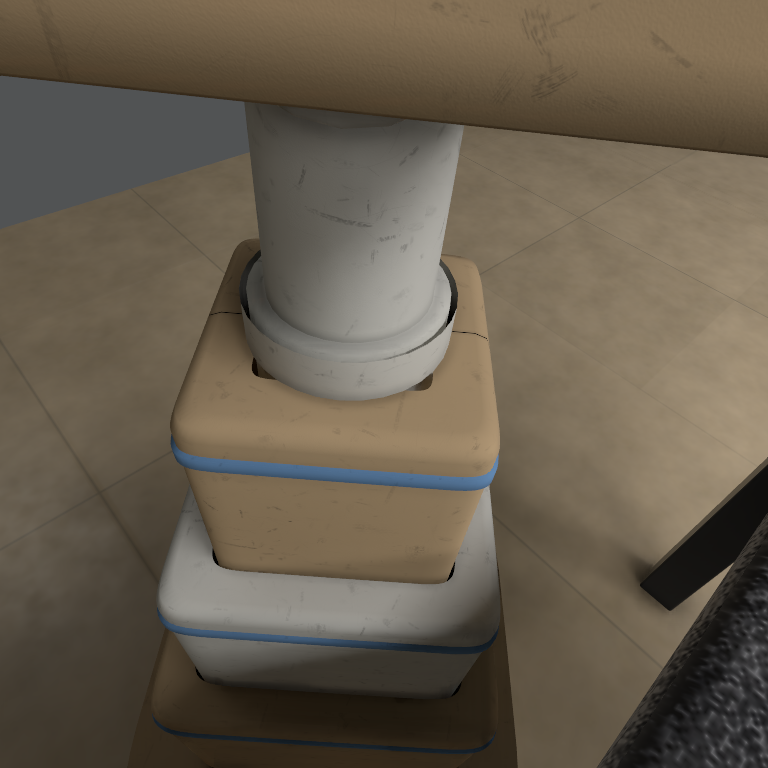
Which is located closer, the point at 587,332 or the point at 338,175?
the point at 338,175

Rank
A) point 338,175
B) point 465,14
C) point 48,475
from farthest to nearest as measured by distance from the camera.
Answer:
point 48,475
point 338,175
point 465,14

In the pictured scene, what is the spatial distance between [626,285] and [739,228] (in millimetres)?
681

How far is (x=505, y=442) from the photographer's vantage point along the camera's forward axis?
1.318 metres

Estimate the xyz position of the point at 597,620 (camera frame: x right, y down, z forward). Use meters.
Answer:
(0.409, 0.453, 1.051)

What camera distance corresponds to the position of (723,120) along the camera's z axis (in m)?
0.088

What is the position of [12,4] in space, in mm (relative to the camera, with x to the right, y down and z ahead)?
(-53, -54, 78)

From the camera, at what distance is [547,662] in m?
0.994

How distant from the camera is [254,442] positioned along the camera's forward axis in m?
0.287

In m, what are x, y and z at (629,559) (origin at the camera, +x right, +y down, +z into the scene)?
(0.510, 0.365, 1.139)

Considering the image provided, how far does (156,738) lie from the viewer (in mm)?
710

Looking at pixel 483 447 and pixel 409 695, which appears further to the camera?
pixel 409 695

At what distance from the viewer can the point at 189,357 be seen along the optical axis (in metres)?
1.429

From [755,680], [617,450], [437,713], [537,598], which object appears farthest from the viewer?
[617,450]

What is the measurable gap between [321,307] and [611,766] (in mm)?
248

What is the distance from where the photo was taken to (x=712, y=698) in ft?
0.832

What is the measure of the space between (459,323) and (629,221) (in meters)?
1.986

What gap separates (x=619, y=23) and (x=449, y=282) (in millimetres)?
263

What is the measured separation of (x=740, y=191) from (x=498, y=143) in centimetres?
101.5

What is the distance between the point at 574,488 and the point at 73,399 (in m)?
1.194

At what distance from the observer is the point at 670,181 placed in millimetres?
2281

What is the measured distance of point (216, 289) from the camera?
5.304ft
